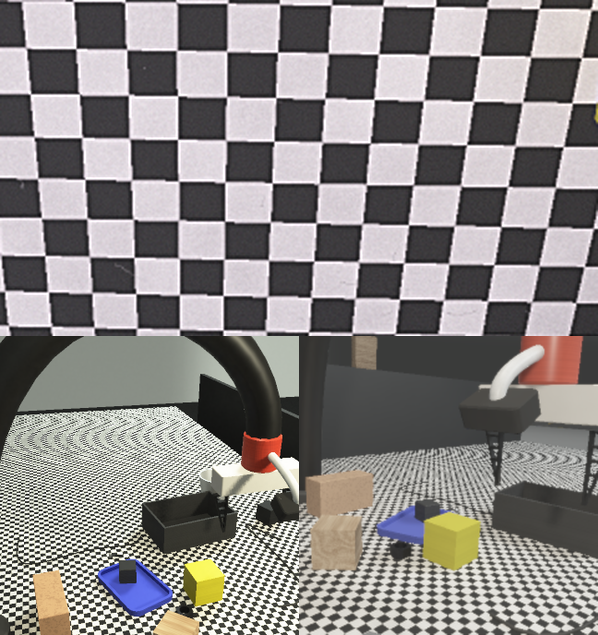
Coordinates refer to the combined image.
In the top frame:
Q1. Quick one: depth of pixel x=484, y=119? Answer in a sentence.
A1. Relative to the camera, pixel x=484, y=119 sits at a depth of 21 centimetres.

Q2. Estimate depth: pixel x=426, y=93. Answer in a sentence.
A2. The camera sees pixel x=426, y=93 at a depth of 21 centimetres.

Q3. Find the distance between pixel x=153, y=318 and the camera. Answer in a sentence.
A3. The depth of pixel x=153, y=318 is 24 centimetres.

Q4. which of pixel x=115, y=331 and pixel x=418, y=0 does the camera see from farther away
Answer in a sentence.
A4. Between pixel x=115, y=331 and pixel x=418, y=0, the object deeper in the scene is pixel x=115, y=331.

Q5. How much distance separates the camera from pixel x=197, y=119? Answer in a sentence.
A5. In this image, the depth of pixel x=197, y=119 is roughly 21 centimetres.

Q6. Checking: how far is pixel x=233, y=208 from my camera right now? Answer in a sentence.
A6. The z-distance from the camera to pixel x=233, y=208 is 22 centimetres.

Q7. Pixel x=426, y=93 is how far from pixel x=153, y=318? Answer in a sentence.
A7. A straight line from pixel x=153, y=318 to pixel x=426, y=93 would be 9 centimetres long.

